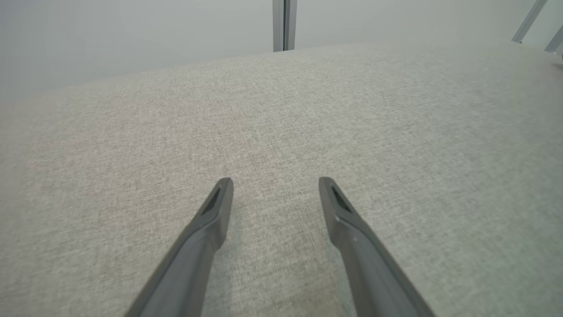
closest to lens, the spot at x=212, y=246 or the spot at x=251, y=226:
the spot at x=212, y=246
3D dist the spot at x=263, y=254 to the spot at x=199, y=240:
3.7 centimeters
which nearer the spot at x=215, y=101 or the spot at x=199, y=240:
the spot at x=199, y=240
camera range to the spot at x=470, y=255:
9.7 centimeters
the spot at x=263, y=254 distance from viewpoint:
9.7 centimeters
